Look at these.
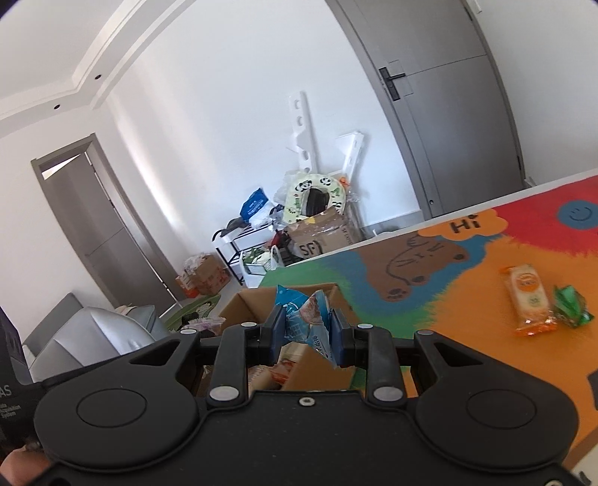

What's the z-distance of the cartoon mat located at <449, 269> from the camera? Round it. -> About 0.36 meters.
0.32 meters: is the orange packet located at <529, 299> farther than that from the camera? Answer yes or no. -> No.
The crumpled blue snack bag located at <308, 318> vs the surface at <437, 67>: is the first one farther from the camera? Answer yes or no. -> No.
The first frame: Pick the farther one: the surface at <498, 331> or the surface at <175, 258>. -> The surface at <175, 258>.
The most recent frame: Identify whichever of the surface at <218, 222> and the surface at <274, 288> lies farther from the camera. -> The surface at <218, 222>.
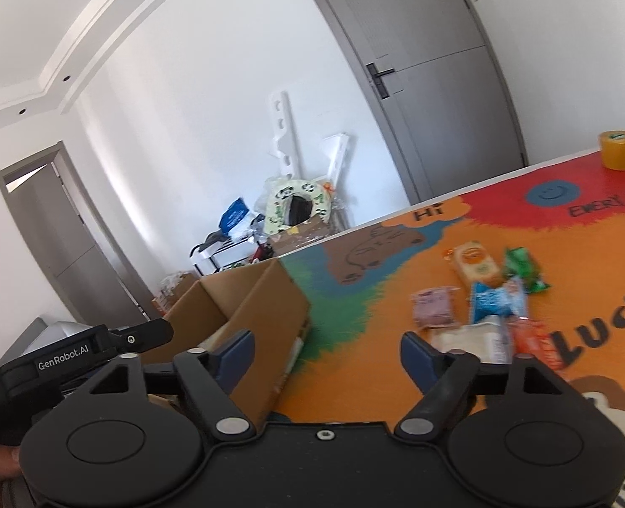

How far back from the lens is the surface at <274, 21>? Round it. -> About 1.51 meters.
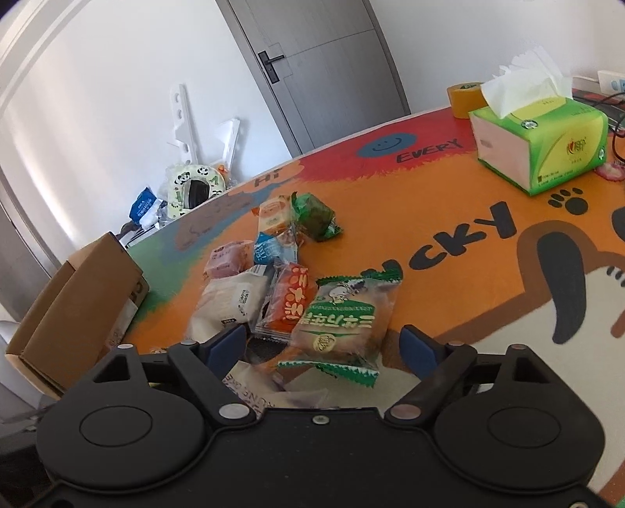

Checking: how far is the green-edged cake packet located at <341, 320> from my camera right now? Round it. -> About 0.16 meters.
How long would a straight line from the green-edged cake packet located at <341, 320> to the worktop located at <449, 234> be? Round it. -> About 0.11 meters.
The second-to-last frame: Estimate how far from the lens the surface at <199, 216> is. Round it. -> About 2.31 meters.
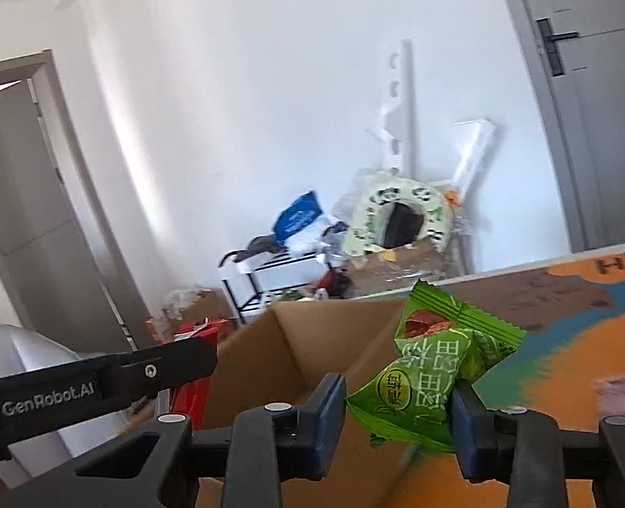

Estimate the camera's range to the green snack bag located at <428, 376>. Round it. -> About 0.13 meters.
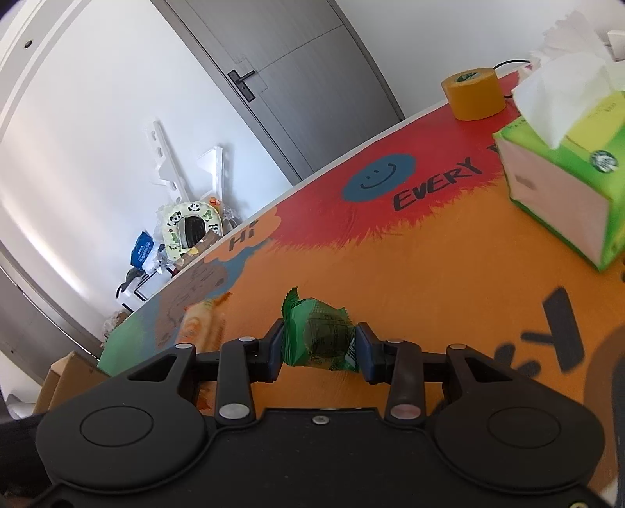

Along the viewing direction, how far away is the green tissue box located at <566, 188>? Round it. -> About 0.11 meters.
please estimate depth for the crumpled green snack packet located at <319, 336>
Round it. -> About 0.13 meters.
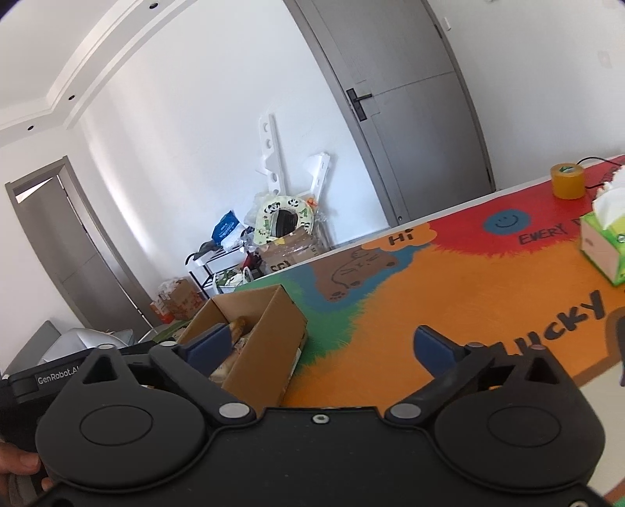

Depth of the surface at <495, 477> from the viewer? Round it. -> About 0.03 meters.
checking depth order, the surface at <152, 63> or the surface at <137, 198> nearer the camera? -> The surface at <152, 63>.
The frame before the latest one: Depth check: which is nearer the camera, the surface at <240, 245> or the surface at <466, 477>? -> The surface at <466, 477>.
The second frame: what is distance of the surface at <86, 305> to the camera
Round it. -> About 2.15 meters.
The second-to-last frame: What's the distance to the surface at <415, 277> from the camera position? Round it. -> About 0.19 meters.
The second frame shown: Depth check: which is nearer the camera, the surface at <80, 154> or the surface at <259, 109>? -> The surface at <259, 109>.
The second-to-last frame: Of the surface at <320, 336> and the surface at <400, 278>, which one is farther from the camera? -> The surface at <400, 278>.
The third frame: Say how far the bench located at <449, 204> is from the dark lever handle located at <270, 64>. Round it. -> About 1.74 meters.
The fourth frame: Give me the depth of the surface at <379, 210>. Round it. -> About 1.75 meters.
